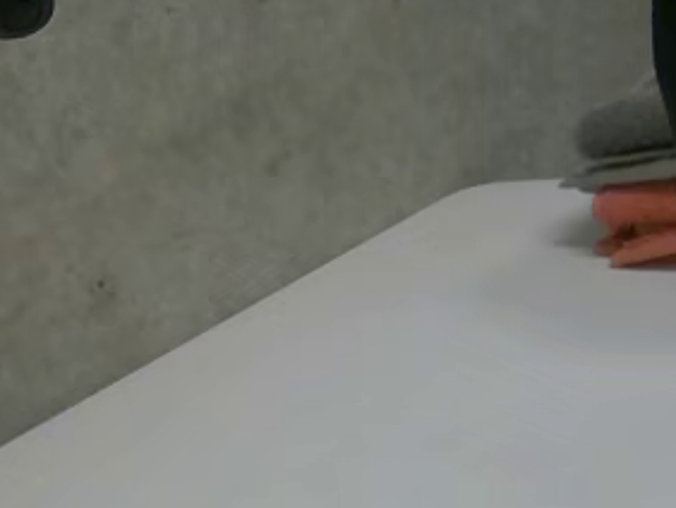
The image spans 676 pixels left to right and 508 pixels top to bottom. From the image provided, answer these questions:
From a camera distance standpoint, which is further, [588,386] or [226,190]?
[226,190]

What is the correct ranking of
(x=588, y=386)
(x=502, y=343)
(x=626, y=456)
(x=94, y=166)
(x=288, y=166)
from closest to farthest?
(x=626, y=456)
(x=588, y=386)
(x=502, y=343)
(x=94, y=166)
(x=288, y=166)

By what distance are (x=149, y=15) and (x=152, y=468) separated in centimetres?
38.8

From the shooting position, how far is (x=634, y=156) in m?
0.643

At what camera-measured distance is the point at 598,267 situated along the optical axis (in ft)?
2.179

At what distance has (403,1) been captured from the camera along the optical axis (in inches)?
37.95

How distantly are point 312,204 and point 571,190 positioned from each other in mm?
237

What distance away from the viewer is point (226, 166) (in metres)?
0.824

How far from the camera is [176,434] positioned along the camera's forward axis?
0.607m

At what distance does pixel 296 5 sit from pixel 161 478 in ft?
1.607

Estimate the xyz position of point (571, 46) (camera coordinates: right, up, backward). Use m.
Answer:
(0.276, 0.246, -1.146)

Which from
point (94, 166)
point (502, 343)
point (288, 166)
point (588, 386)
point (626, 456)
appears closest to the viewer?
point (626, 456)

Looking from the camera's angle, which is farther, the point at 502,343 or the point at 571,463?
the point at 502,343

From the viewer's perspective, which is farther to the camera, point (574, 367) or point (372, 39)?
point (372, 39)

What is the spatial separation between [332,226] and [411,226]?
0.271 ft

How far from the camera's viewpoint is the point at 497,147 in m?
1.062

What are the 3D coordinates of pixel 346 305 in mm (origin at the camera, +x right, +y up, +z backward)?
(6, -42, -759)

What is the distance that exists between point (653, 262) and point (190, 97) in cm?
39.6

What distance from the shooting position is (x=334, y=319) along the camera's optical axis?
730mm

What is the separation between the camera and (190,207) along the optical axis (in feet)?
2.632

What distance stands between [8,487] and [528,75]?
746 mm

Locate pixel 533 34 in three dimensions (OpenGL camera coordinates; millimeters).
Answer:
(221, 249, -1098)

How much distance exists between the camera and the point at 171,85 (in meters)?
0.788
